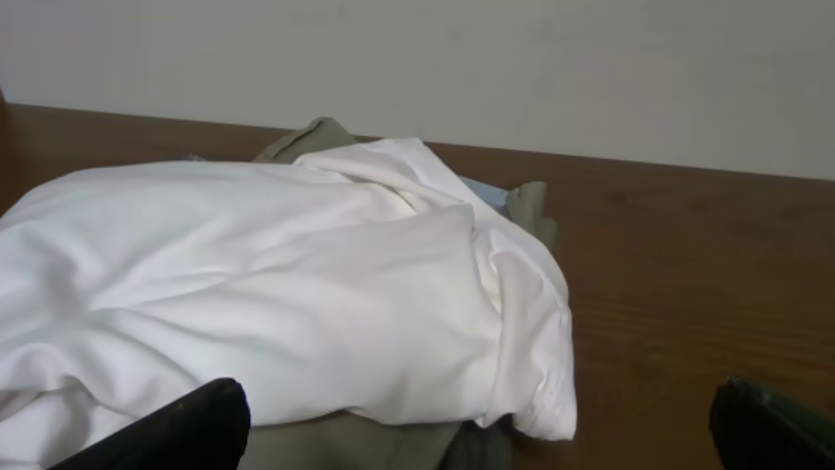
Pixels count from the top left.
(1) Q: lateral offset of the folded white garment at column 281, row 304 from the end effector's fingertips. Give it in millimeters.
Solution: Left: 83 mm.
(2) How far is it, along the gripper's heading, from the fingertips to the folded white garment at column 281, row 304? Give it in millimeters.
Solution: 98 mm.
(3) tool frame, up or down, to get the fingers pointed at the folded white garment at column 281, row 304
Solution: Down.
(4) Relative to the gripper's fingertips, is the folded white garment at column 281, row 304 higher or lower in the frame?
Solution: Higher.
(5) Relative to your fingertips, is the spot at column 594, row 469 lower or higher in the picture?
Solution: Lower.
